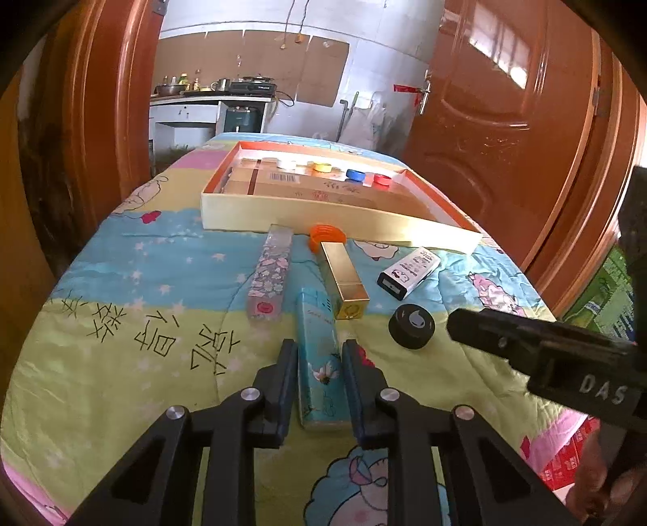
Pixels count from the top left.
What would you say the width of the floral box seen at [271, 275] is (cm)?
1.9 centimetres
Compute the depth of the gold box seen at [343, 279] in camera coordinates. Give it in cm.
15.8 centimetres
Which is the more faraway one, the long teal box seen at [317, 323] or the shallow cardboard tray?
the shallow cardboard tray
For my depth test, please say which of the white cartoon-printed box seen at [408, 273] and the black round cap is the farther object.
the white cartoon-printed box
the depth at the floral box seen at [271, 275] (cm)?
14.4 centimetres
